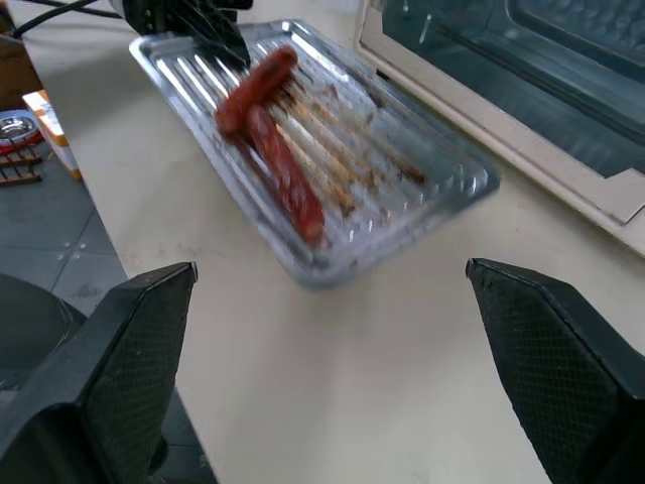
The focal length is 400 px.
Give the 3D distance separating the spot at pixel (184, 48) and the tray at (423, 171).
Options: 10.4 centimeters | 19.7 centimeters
19.7 centimeters
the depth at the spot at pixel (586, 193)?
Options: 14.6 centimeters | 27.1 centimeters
27.1 centimeters
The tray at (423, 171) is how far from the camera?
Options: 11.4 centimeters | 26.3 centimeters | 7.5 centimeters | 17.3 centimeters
26.3 centimeters
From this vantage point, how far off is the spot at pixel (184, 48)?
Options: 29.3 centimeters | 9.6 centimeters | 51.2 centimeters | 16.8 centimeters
29.3 centimeters
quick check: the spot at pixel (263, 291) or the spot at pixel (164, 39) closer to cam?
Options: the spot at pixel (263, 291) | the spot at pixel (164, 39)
the spot at pixel (263, 291)
